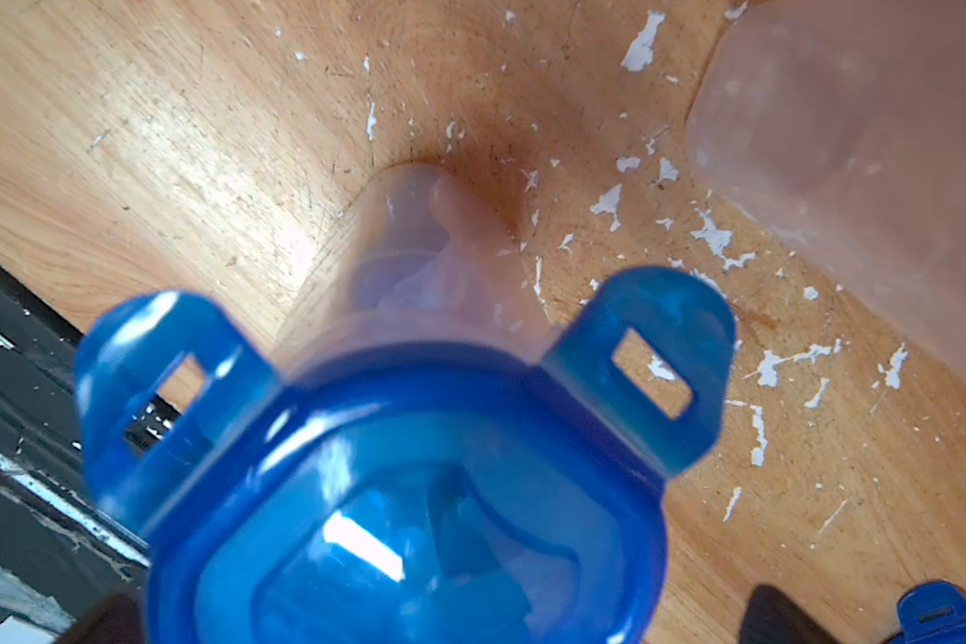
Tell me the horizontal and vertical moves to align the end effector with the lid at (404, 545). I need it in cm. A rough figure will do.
1 cm to the left and 1 cm up.
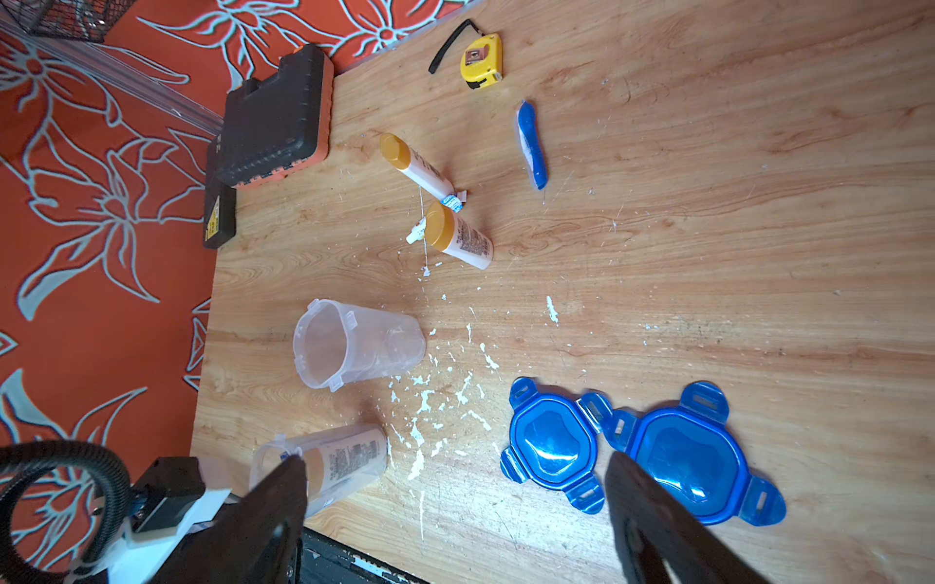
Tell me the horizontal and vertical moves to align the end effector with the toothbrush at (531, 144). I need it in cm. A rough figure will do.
8 cm to the right and 5 cm up.
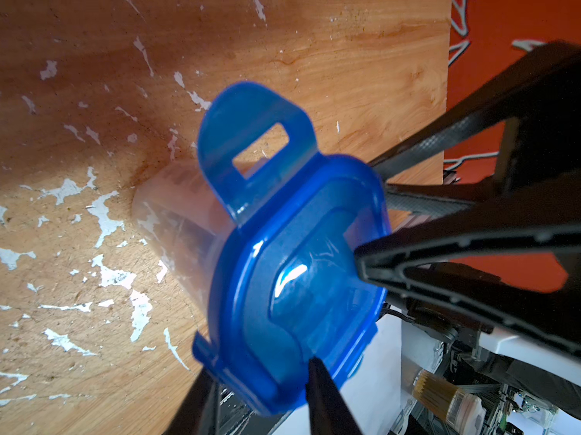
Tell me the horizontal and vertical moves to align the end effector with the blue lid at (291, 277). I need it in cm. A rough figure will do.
1 cm to the right and 3 cm up.
